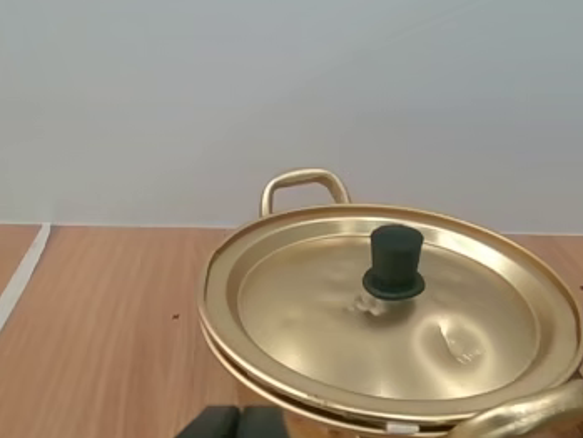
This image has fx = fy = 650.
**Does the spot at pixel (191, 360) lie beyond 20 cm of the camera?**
Yes.

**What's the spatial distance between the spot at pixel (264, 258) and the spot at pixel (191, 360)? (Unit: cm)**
7.9

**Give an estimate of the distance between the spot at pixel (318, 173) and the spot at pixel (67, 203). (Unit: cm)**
21.4

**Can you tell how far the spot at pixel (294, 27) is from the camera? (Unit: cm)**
43.3

